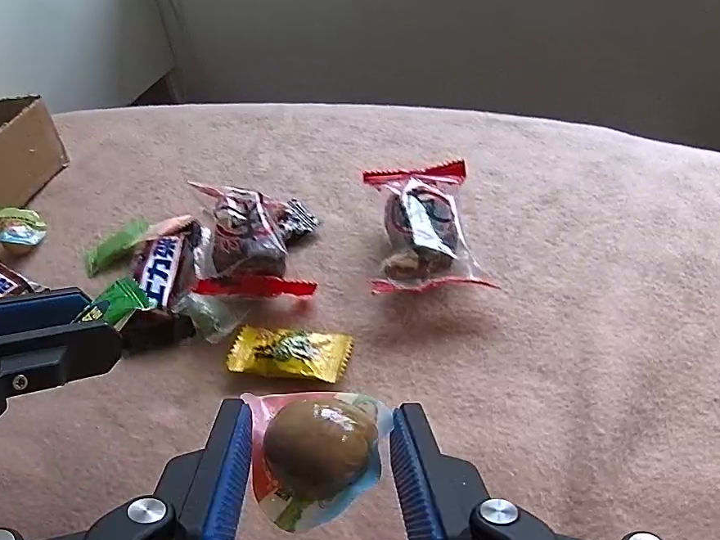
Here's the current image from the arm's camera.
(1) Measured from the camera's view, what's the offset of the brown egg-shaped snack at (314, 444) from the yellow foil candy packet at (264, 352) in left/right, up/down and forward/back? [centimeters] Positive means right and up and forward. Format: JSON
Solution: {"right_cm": 2.0, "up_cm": -0.8, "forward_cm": -9.5}
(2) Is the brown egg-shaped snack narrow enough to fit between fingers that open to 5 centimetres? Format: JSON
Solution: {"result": true}
